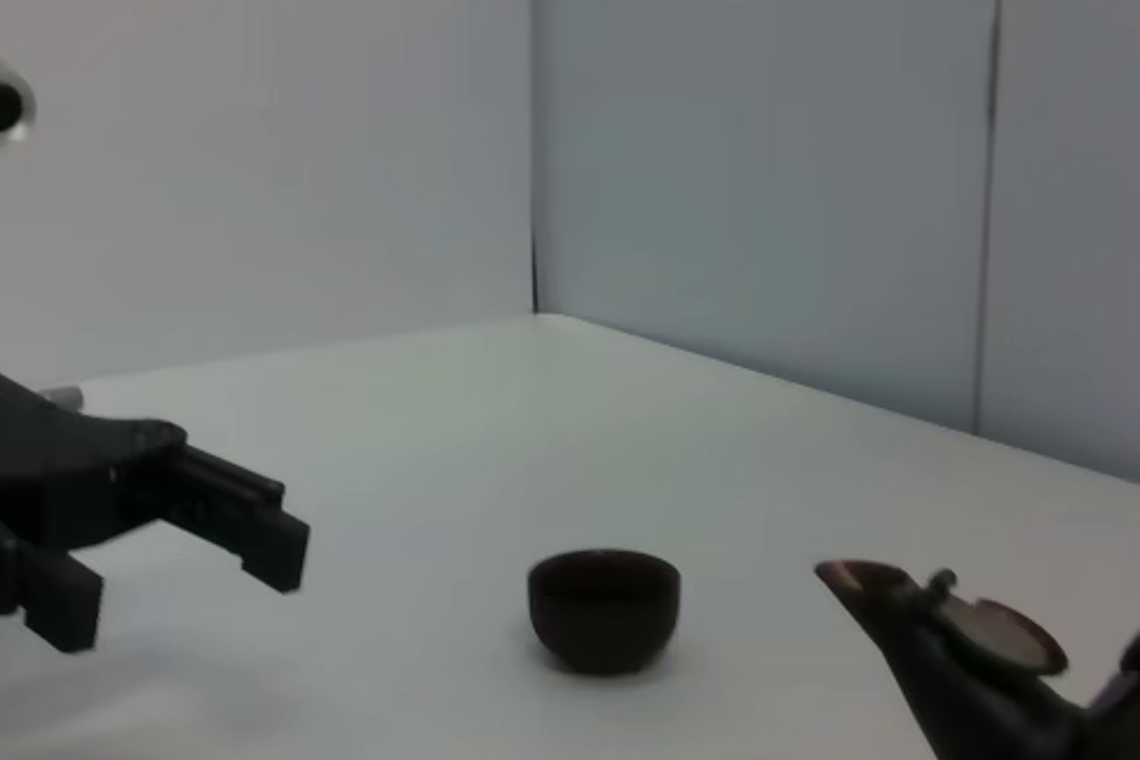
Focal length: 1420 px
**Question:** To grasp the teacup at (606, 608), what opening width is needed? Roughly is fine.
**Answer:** roughly 5 cm

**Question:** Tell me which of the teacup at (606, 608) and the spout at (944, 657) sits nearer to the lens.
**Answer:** The nearer one is the spout.

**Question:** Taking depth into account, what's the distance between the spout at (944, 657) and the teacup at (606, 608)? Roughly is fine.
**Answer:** Somewhere around 16 cm.

